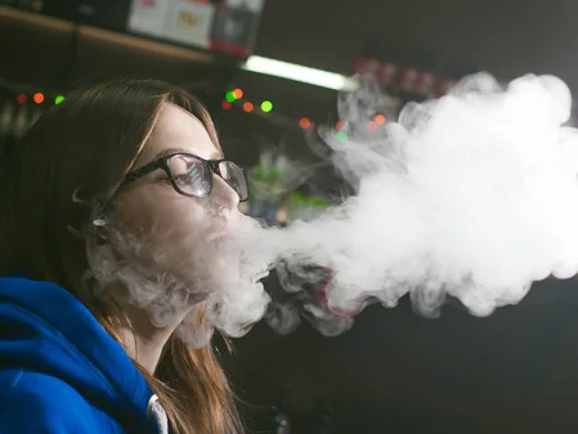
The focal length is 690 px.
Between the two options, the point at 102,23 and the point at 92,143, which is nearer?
the point at 92,143

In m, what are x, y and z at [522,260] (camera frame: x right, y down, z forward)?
(0.56, 0.11, 1.65)

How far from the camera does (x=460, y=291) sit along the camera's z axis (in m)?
1.86

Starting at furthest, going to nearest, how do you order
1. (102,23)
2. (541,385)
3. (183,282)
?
(541,385) > (102,23) > (183,282)

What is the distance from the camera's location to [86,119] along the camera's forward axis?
110 centimetres

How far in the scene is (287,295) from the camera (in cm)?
351

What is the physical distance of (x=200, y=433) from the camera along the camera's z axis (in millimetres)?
1204

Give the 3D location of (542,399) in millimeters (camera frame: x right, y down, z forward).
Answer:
(1457, 1050, 3941)

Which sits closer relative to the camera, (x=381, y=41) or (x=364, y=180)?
(x=364, y=180)

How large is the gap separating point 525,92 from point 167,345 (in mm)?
1137

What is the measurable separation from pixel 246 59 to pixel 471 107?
1.85m

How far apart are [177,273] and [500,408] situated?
128 inches

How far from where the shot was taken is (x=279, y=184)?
3451mm

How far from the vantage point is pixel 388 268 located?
5.58 ft

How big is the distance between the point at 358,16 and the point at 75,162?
10.8 ft

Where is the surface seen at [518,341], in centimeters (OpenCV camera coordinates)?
(133, 72, 398)

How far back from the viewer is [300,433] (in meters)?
3.05

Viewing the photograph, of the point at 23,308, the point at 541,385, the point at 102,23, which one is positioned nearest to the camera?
the point at 23,308

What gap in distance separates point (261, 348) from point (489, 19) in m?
2.48

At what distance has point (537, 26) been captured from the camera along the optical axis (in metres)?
4.38

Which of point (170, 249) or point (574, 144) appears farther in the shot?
point (574, 144)

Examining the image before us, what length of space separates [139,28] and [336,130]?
1116 millimetres

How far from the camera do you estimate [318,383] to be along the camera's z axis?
3.67 meters
